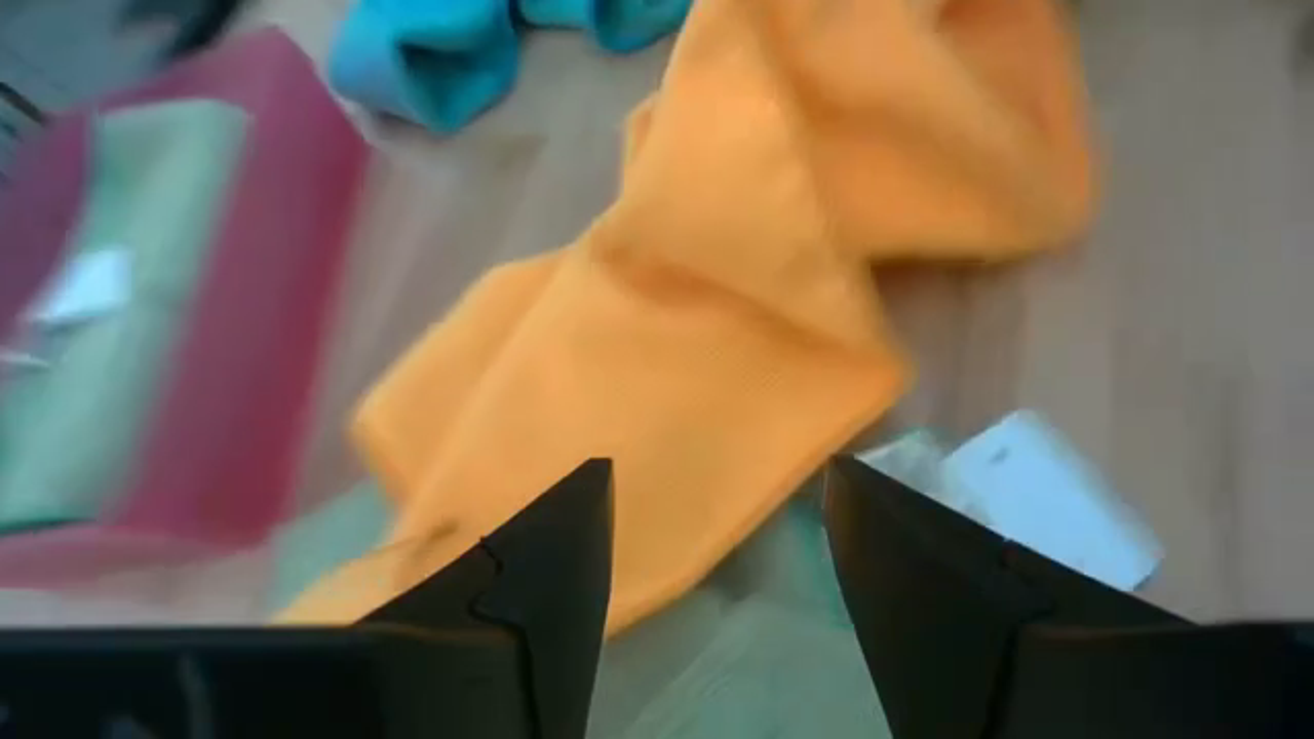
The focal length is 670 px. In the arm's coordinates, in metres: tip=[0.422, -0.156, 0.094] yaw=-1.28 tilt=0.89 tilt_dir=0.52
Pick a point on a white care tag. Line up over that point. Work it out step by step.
White care tag: pixel (1041, 499)
Spot straight below the gripper: (793, 599)
Error right in the image ≈ 0.069 m
Error up in the image ≈ 0.019 m
Image right, in the arm's axes = (cos(yaw), sin(yaw)) = (cos(-1.28), sin(-1.28)) = (0.287, -0.958)
Image up, in the arm's axes = (-sin(yaw), cos(yaw)) = (0.958, 0.287)
Move = error right × image right + error up × image up = 0.069 × (0.287, -0.958) + 0.019 × (0.958, 0.287) = (0.038, -0.061) m
Target = tip + move = (0.422, -0.156) + (0.038, -0.061) = (0.460, -0.217) m
Length of the move = √(0.038² + (-0.061)²) = 0.072 m
Lined up before the move (within 0.02 m)? 0.072 ≥ 0.02, so no
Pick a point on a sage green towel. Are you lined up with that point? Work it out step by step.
Sage green towel: pixel (167, 146)
Spot straight below the gripper: (793, 599)
Error right in the image ≈ -0.275 m
Error up in the image ≈ 0.218 m
Image right, in the arm's axes = (cos(yaw), sin(yaw)) = (cos(-1.28), sin(-1.28)) = (0.287, -0.958)
Image up, in the arm's axes = (-sin(yaw), cos(yaw)) = (0.958, 0.287)
Move = error right × image right + error up × image up = -0.275 × (0.287, -0.958) + 0.218 × (0.958, 0.287) = (0.130, 0.326) m
Target = tip + move = (0.422, -0.156) + (0.130, 0.326) = (0.552, 0.170) m
Length of the move = √(0.130² + 0.326²) = 0.351 m
Lined up (within 0.02 m)? 0.351 ≥ 0.02, so no
